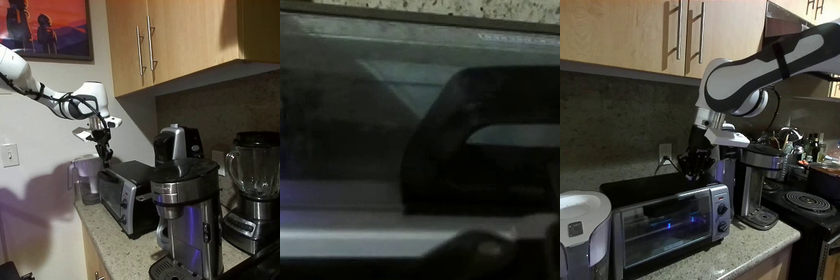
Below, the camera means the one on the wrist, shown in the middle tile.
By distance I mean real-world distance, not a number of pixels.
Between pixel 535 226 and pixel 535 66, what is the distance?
57mm

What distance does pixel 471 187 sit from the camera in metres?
0.217

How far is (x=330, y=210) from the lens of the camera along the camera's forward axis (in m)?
0.219

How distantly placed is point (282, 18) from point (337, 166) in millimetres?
121

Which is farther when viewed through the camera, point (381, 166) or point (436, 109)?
point (381, 166)

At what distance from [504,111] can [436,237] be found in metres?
0.053

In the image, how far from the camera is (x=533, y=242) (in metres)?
0.131

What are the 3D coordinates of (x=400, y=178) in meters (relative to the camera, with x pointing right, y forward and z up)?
(-0.007, 0.230, -0.015)

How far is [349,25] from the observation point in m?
0.332

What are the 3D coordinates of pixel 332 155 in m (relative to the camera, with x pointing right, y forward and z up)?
(-0.034, 0.242, -0.006)

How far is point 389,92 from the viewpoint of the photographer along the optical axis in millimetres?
284

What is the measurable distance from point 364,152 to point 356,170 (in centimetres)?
1.2

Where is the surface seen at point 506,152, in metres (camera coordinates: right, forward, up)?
(0.031, 0.220, -0.005)

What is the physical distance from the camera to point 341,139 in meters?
0.251

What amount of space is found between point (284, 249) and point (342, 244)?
0.065ft

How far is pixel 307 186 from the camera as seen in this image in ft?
0.744

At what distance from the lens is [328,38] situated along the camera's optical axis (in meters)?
0.316

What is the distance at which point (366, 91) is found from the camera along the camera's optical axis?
28.1 cm

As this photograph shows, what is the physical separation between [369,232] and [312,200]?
0.024 m
